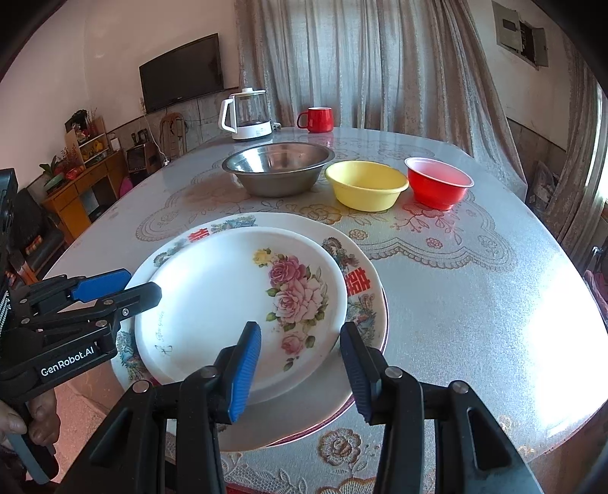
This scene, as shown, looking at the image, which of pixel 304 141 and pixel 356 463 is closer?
pixel 356 463

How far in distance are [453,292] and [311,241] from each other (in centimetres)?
14.5

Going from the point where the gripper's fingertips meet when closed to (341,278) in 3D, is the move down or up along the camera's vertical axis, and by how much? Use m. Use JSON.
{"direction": "up", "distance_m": 0.028}

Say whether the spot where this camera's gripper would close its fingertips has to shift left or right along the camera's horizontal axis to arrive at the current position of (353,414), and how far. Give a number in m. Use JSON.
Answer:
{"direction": "right", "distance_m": 0.033}

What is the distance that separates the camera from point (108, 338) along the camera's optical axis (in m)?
0.08

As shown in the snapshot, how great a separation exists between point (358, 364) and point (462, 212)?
33.7 cm

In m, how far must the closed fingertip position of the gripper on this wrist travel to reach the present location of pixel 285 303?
0.04

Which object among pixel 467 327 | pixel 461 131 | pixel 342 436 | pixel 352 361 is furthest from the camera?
pixel 461 131

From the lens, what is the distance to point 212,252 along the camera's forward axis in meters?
0.20

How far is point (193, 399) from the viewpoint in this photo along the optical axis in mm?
61

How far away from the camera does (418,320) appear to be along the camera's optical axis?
17.2 centimetres

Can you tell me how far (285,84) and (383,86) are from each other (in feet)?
2.53

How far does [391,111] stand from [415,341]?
1.91 meters

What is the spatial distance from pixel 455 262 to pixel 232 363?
24.5cm

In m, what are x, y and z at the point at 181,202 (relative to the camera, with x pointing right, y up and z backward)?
(-0.202, 0.108, -0.356)

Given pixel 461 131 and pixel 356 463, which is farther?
pixel 461 131

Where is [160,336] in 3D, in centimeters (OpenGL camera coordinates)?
(-10.0, -5.0, -14.1)

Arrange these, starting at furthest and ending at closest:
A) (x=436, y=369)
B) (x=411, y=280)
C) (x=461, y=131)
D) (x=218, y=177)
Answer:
(x=461, y=131) > (x=218, y=177) > (x=411, y=280) > (x=436, y=369)

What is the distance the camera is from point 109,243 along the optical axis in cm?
28.8

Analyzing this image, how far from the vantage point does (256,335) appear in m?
0.11

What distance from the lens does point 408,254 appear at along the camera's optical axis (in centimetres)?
23.1

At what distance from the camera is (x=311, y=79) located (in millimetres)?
1368

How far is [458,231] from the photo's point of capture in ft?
0.85

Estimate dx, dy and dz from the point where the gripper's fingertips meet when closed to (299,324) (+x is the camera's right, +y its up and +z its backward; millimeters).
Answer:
(-1, -3, -26)

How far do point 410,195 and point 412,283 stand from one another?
0.647 feet

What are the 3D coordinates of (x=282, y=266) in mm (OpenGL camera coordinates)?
(-14, 0, -195)

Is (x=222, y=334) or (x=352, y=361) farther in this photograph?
(x=222, y=334)
